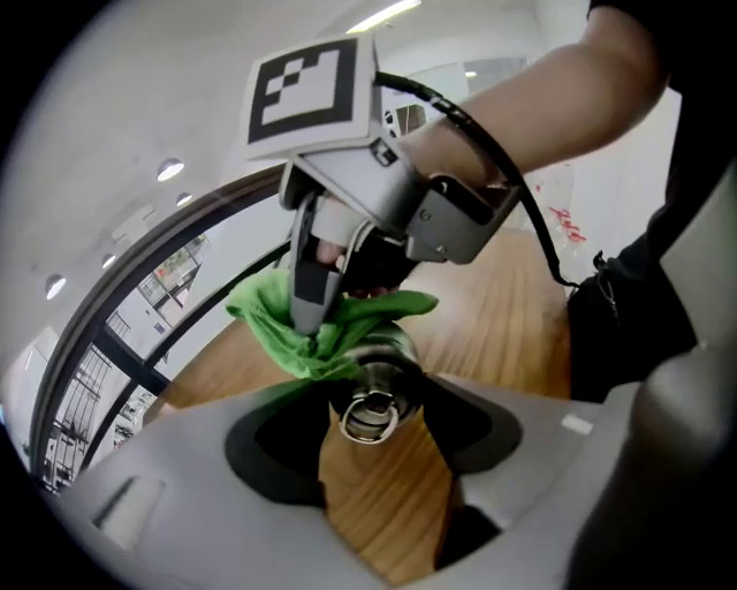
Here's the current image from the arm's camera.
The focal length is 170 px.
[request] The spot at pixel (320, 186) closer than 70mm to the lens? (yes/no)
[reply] No
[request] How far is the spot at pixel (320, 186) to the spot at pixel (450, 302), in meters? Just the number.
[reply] 0.225
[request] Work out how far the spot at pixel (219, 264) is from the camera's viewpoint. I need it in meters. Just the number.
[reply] 1.356
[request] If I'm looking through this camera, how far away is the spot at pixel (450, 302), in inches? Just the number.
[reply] 9.5
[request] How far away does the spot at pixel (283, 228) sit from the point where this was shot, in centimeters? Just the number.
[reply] 175.8
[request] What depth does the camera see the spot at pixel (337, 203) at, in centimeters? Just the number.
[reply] 9.6
